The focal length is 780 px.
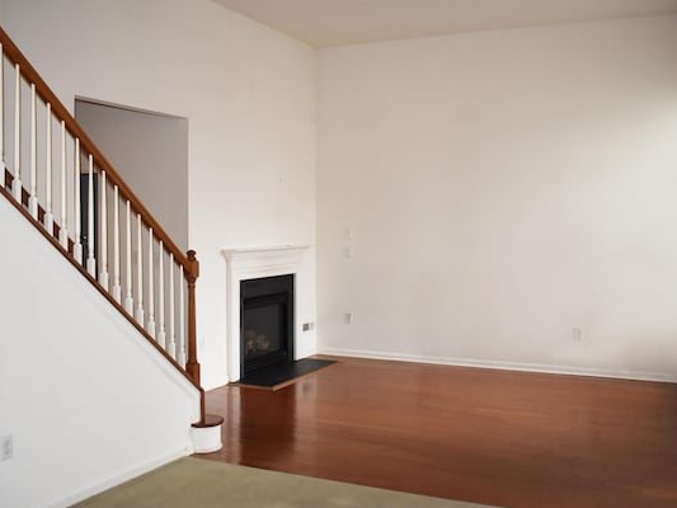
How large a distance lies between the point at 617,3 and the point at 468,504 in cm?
484

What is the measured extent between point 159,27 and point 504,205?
3.78m

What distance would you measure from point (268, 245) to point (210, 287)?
3.43ft

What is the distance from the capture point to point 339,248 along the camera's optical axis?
866cm

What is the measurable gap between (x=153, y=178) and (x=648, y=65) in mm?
4685

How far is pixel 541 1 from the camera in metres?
6.84

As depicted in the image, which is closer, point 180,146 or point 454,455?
point 454,455

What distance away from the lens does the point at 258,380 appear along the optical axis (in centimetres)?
723

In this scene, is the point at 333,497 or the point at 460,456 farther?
the point at 460,456

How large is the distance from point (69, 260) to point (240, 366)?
346 cm

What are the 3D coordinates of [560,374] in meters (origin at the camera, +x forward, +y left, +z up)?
(7.63, -2.17, -1.17)

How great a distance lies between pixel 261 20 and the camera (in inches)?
294

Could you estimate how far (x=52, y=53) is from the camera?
17.2ft

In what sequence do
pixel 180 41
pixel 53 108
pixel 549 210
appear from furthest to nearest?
1. pixel 549 210
2. pixel 180 41
3. pixel 53 108

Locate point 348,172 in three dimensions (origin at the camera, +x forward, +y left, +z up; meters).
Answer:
(8.59, -0.11, 0.91)

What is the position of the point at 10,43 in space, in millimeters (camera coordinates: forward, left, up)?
(3686, 1564, 1003)

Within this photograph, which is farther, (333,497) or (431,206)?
(431,206)

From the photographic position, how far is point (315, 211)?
28.7ft

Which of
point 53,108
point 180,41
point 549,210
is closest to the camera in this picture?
point 53,108

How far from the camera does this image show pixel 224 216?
23.3 feet

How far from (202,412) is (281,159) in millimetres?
3584

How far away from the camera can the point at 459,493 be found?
168 inches

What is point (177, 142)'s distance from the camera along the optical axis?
665 cm
